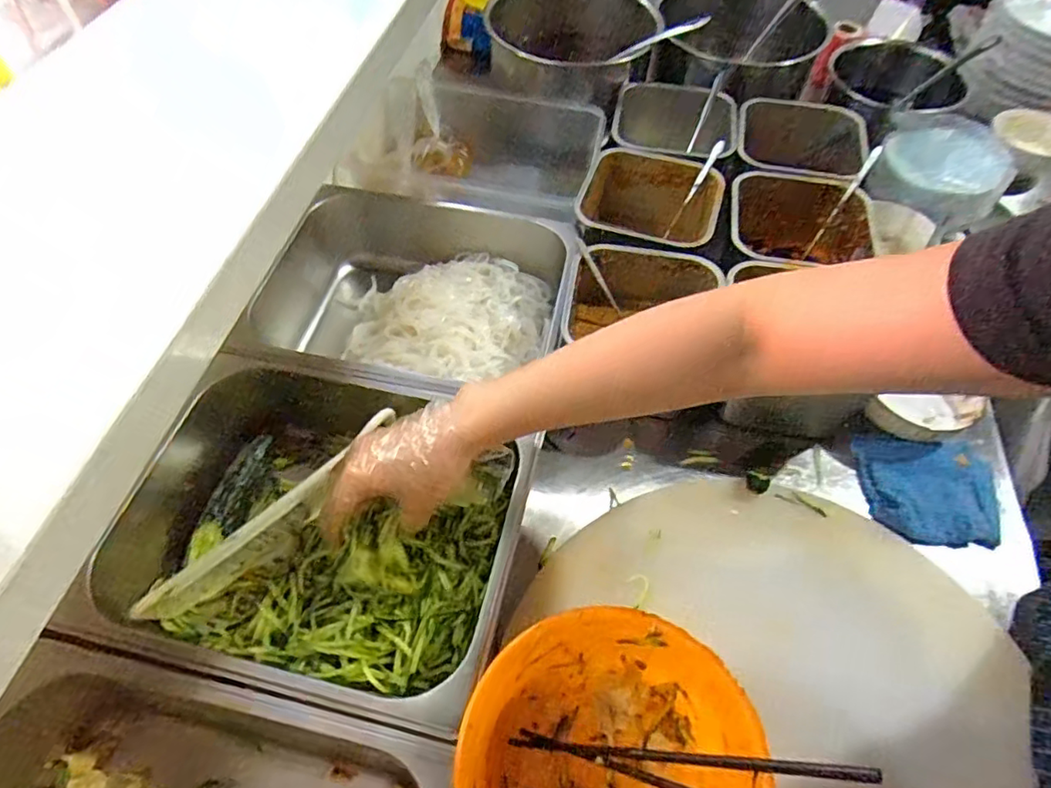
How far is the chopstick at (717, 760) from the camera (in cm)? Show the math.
Endpoints: (508, 739), (881, 779)
Actual size ≈ 24.1 cm
Apparent size = sqrt((881 - 508)^2 + (779 - 739)^2) = 375 px
Focal length ≈ 600 px
Depth = focal length * actual size / apparent size = 600 * 24.1 / 375 = 38.6 cm
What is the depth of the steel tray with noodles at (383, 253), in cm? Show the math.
Endpoints: (258, 289), (558, 339)
Actual size ≈ 34.4 cm
Apparent size = sqrt((558 - 258)^2 + (339 - 289)^2) = 304 px
Depth = focal length * actual size / apparent size = 600 * 34.4 / 304 = 67.9 cm
